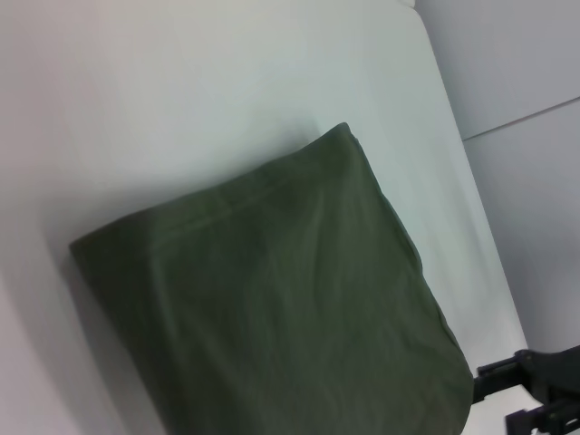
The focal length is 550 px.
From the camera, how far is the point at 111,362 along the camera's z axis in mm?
247

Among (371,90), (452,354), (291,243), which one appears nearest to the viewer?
(291,243)

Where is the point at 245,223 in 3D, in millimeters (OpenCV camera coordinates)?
(-21, 1, 297)

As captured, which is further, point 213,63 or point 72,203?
point 213,63

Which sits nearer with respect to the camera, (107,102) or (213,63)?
(107,102)

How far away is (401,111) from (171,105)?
1.209ft

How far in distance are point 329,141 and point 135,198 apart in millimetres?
160

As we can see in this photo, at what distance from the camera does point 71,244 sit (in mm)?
245

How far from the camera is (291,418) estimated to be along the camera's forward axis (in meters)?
0.276

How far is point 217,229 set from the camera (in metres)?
0.281

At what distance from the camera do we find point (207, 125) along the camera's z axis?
345mm

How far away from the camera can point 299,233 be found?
324mm

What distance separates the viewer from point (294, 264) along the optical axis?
0.312 m

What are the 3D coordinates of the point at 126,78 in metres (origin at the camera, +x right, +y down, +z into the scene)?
(-0.085, -0.077, 0.302)

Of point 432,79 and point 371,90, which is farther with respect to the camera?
point 432,79

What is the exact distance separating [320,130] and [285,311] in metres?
0.210

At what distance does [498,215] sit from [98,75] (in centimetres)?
65.6

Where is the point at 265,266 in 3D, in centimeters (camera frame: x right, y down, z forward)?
(-1.0, 2.4, 29.1)

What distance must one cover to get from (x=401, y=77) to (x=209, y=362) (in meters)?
0.507

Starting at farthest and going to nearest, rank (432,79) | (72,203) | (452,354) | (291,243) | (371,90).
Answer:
(432,79) > (371,90) > (452,354) > (291,243) > (72,203)

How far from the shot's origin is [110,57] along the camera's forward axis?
29.7 centimetres

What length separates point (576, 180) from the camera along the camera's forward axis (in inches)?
29.07

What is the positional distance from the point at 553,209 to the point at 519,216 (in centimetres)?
4.4
